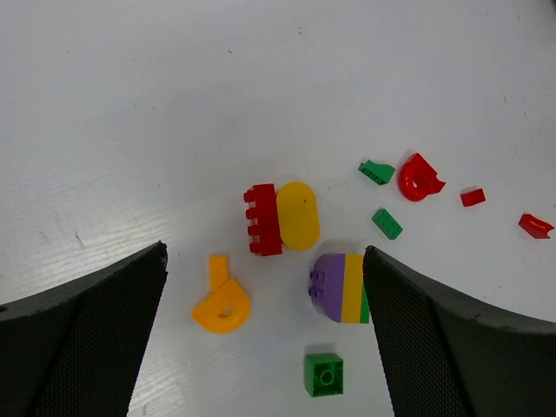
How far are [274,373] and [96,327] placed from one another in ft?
0.86

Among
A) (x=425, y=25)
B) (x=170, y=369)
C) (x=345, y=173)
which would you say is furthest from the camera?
(x=425, y=25)

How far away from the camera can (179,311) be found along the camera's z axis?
1.001 ft

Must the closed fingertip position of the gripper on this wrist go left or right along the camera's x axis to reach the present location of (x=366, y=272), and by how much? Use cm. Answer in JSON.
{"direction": "right", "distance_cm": 4.4}

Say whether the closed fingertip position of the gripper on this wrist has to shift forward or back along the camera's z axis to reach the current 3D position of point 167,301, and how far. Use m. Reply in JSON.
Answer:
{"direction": "forward", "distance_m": 0.154}

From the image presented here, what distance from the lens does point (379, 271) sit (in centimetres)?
12.5

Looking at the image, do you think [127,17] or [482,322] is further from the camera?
[127,17]

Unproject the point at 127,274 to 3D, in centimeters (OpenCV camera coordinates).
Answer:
(-4.9, 2.1, 11.1)

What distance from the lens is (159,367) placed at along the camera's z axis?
297mm

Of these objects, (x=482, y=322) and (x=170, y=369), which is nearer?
(x=482, y=322)

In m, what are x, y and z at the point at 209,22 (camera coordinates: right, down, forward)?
(-0.067, -0.188, 0.337)

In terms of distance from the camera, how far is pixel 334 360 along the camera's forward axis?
0.32 m

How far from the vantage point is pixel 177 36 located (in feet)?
1.07

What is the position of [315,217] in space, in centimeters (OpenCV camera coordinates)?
(3.6, 0.6, 31.5)

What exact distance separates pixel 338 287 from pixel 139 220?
0.626 ft

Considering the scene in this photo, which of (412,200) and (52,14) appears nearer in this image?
(52,14)

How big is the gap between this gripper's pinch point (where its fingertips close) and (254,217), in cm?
16.0

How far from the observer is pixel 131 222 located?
0.989 ft

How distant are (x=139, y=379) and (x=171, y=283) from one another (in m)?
0.09

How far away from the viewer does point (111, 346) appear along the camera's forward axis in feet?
0.33

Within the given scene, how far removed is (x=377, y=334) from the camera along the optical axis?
0.417 ft

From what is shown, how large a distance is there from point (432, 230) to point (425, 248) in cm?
2.3

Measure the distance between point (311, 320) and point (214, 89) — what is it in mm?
247

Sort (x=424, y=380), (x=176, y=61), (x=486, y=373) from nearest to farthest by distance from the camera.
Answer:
(x=486, y=373) < (x=424, y=380) < (x=176, y=61)

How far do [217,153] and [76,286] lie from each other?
24.3 cm

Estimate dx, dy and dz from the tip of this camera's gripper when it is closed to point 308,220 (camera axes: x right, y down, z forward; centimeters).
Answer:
(3.5, -0.9, 16.4)

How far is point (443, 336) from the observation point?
0.08m
